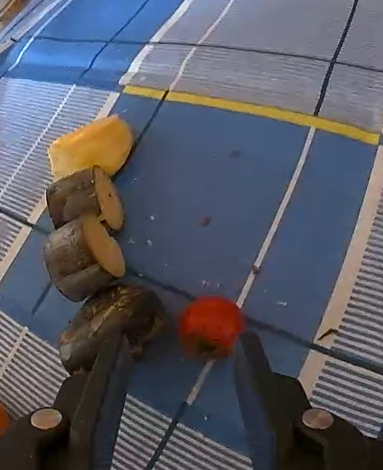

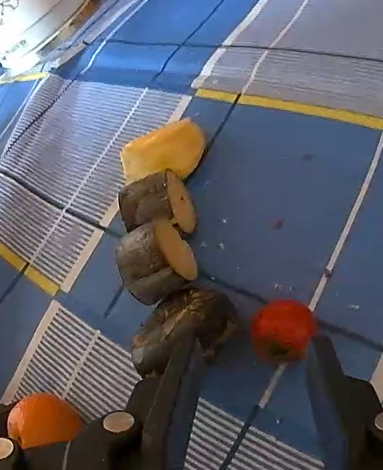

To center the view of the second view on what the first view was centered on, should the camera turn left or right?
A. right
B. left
A
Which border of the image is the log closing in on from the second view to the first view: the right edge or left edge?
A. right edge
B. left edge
B
